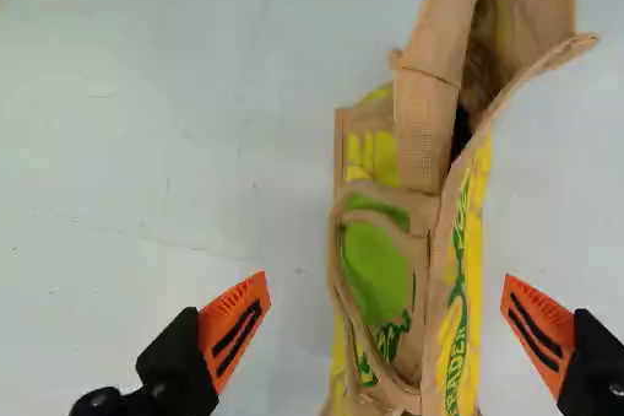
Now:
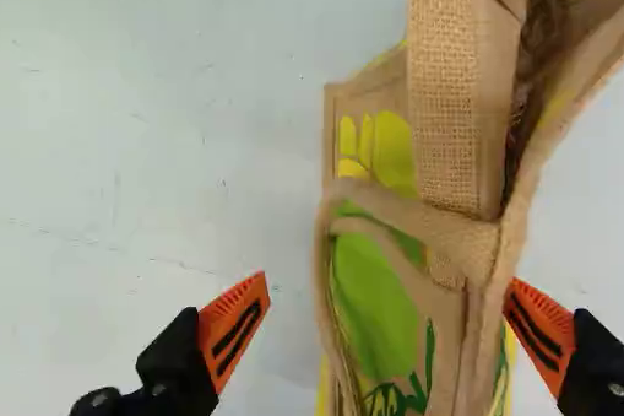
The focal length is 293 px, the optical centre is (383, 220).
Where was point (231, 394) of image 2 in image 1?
[255, 363]
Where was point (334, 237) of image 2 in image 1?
[343, 227]
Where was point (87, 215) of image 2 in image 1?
[140, 213]
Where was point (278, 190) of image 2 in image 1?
[298, 192]
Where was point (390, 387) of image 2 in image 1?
[389, 326]
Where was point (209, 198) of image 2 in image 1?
[242, 198]
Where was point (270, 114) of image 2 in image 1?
[292, 132]
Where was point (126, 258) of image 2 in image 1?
[172, 248]
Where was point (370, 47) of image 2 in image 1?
[371, 80]
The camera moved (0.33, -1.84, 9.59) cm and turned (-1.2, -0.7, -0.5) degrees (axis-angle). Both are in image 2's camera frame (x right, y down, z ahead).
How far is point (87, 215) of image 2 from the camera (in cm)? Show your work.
In image 1: (140, 213)
Lens distortion: too large to triangulate
Estimated depth ≈ 38.0 cm
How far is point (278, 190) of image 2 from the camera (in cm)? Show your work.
In image 1: (298, 192)
Lens distortion: small
With the camera's turn undone = (298, 192) rotated by (1.2, 0.7, 0.5) degrees = (302, 185)
Disparity in x = 302 − 278 = 24 px
Pixels from centre = 302 − 383 = -81 px
Depth = (focal length × move right − pixels from centre × move ahead) ÷ disparity = (293 × 0.33 − (-81) × 9.59) ÷ 24 = (96.69 − (-776.79)) ÷ 24 = 873.48 ÷ 24 = 36.4 cm
